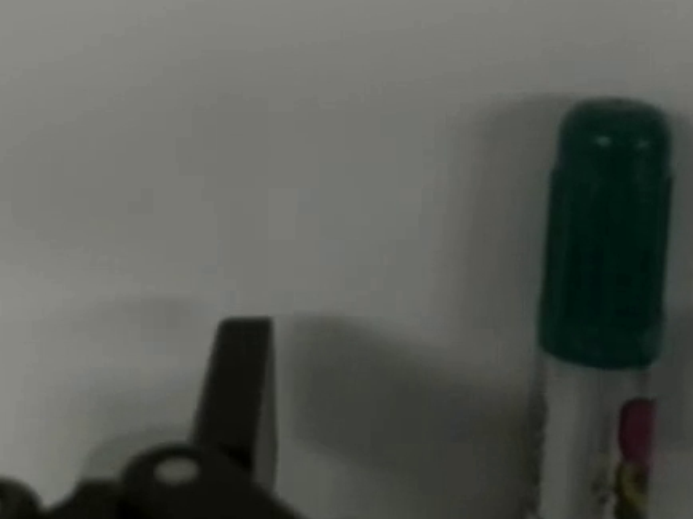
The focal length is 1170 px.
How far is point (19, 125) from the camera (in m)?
0.162
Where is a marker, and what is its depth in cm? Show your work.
Pixel: (610, 176)
Endpoints: (540, 360), (648, 368)
Size in pixels = √((648 − 540)² + (368 − 360)²) = 108 px
Real size ≈ 1.4 cm
Distance = focal length × real size ÷ size in pixels = 1170 × 1.4 ÷ 108 = 15.2 cm
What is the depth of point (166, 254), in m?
0.168
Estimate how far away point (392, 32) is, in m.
0.158
